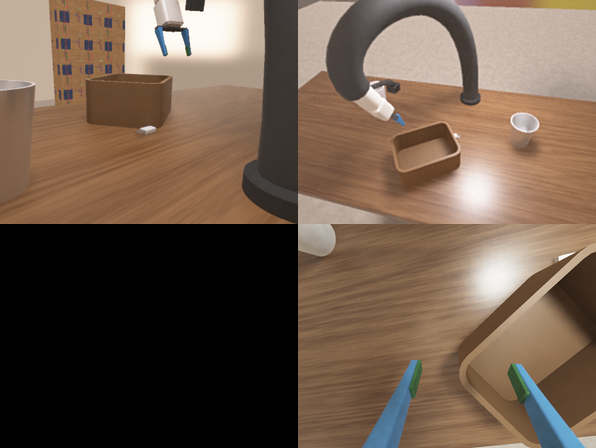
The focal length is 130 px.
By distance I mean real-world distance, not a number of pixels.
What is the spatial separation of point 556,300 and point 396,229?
0.265 meters

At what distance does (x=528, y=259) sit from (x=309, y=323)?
379mm

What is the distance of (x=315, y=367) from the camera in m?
0.245

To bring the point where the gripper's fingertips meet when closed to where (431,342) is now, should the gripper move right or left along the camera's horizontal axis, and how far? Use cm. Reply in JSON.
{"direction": "left", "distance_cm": 3.9}

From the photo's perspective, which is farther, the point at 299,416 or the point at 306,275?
the point at 299,416

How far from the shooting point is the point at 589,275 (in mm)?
147

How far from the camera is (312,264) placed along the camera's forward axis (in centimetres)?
21.4

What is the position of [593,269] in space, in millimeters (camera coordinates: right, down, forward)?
(157, -72, 139)

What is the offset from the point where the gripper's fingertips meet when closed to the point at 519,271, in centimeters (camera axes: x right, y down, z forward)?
(9.7, -11.8, 10.4)

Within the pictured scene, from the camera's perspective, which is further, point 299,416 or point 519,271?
point 299,416

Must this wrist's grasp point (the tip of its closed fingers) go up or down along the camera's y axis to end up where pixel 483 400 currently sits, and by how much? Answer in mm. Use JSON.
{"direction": "down", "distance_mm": 51}

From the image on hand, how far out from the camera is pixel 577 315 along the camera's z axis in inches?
7.73

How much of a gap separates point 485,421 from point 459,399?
64 mm

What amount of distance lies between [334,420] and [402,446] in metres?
0.149

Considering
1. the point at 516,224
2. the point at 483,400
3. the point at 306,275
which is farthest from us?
the point at 306,275

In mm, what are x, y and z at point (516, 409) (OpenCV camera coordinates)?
(109, 116, 204)

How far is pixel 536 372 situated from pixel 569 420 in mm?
75

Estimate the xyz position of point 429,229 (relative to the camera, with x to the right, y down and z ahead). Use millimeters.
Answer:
(-26, -159, 194)

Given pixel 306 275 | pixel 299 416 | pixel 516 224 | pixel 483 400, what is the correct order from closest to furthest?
1. pixel 483 400
2. pixel 516 224
3. pixel 306 275
4. pixel 299 416

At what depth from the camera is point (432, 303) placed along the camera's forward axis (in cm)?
21.1

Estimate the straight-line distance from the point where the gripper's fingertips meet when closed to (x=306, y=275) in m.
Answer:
0.305

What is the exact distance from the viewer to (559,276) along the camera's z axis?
12.0cm

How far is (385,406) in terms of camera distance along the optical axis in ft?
0.816

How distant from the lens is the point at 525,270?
19.4 cm

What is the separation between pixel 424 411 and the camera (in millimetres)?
245

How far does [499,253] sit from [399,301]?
0.563ft

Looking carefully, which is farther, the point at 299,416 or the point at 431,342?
the point at 299,416
